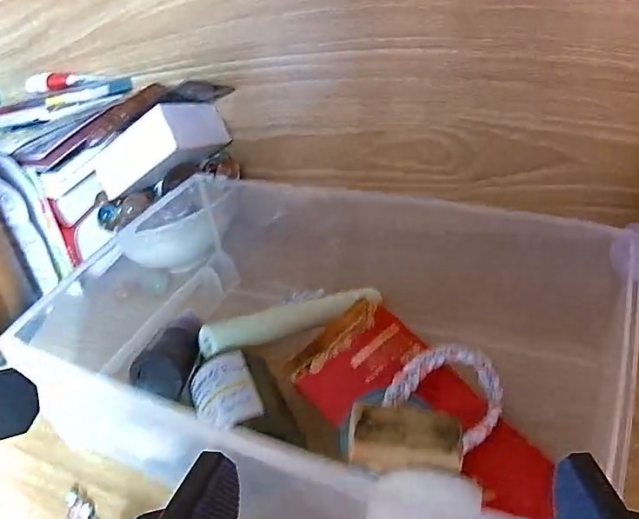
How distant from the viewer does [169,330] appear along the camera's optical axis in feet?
0.851

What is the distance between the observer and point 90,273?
265 millimetres

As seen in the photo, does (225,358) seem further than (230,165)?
No

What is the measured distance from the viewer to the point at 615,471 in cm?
12.2

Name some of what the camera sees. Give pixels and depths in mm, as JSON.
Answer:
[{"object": "white label", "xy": [228, 389], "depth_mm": 217}]

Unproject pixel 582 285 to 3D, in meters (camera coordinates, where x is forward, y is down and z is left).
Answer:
(0.243, 0.011, -0.129)

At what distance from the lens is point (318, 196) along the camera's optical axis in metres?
0.290

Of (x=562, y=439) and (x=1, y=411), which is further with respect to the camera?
(x=562, y=439)

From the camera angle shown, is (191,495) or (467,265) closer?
(191,495)

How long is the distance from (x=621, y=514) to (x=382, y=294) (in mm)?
239

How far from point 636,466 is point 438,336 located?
0.418 feet

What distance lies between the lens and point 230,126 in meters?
0.400

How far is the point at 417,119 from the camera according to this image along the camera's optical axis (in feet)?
1.133

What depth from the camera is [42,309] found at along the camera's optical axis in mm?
239

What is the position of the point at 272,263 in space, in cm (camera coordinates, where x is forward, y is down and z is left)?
(34.3, 0.2, 3.0)

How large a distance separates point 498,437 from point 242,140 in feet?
0.954

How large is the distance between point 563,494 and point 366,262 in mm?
216

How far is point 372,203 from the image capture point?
276 mm
